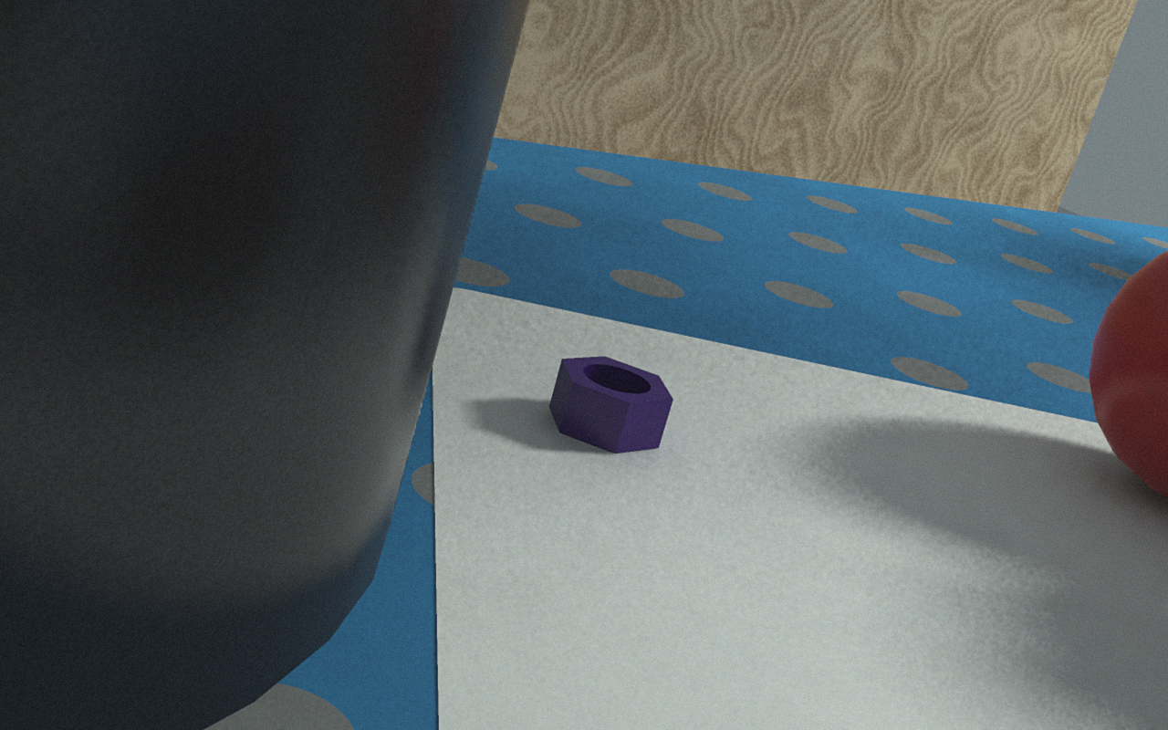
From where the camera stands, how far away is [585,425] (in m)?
0.252

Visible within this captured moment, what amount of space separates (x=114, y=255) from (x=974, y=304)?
360mm

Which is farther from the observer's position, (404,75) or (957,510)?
(957,510)

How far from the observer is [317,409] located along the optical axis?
5.71 inches

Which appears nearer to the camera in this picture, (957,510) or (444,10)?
(444,10)

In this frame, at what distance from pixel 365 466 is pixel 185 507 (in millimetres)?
33

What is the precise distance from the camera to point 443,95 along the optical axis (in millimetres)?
145

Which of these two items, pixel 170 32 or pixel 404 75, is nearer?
pixel 170 32

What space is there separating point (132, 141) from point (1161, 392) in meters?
0.230

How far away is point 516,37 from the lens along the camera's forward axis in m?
0.165

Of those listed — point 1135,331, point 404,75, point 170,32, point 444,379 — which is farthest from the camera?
point 1135,331

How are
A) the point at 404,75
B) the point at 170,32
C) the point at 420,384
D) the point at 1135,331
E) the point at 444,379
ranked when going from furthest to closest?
the point at 1135,331
the point at 444,379
the point at 420,384
the point at 404,75
the point at 170,32

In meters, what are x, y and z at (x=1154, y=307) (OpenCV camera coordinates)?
(0.117, -0.012, 0.289)

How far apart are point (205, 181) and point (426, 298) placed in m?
0.048

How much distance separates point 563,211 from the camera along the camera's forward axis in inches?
16.25

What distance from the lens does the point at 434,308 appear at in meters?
0.170

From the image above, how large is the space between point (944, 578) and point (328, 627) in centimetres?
11.4

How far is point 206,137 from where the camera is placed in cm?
11.6

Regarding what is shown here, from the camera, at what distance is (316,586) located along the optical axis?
163mm

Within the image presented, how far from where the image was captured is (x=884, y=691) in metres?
0.197

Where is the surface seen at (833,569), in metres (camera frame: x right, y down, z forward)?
(0.041, 0.033, 0.230)

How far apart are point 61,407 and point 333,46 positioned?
39 mm

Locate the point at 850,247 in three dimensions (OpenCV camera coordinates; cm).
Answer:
(8.9, -3.9, 46.8)
